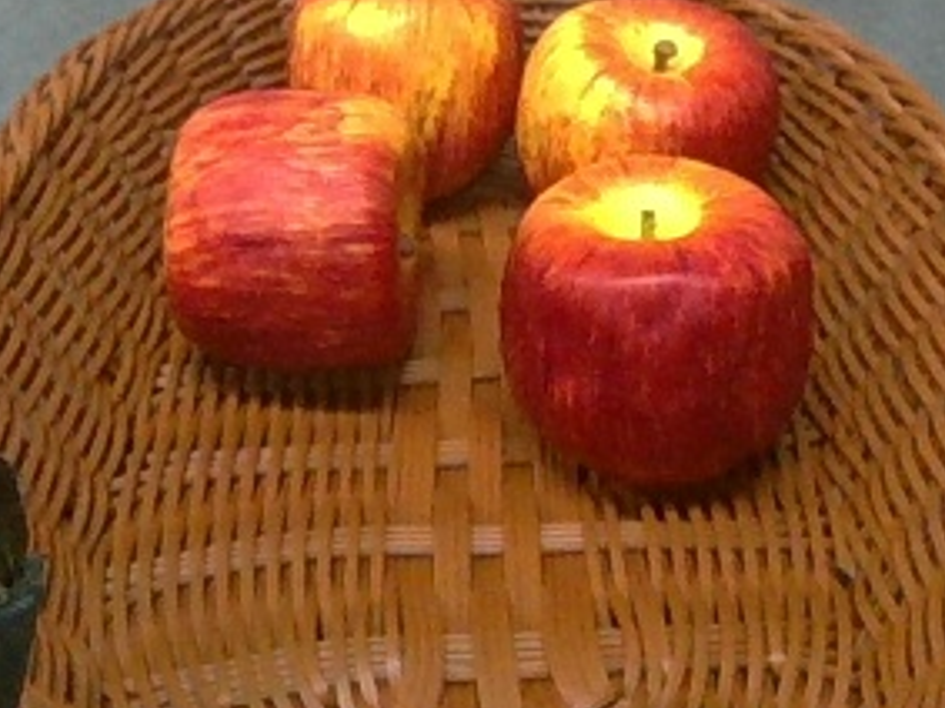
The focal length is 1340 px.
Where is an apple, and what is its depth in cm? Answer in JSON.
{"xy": [659, 272], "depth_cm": 26.3}
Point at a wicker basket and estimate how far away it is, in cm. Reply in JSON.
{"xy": [392, 696], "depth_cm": 25.2}
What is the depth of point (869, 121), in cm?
35.4
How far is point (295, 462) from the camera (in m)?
0.307
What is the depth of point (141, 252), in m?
0.356
